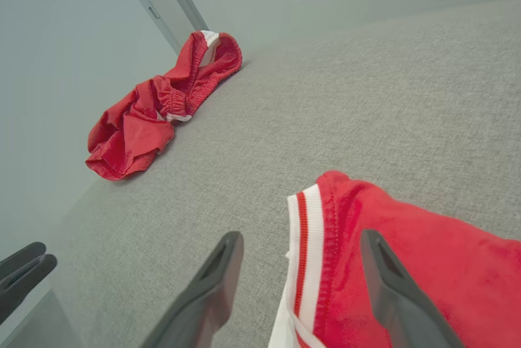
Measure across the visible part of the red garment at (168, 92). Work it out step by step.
True size ≈ 25.5 cm
Edge pixels: (96, 171), (224, 33)
Size in pixels = sqrt((224 - 96)^2 + (171 - 33)^2) = 188 px
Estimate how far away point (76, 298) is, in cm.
28.0
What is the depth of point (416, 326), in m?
0.072
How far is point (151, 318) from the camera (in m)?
0.208
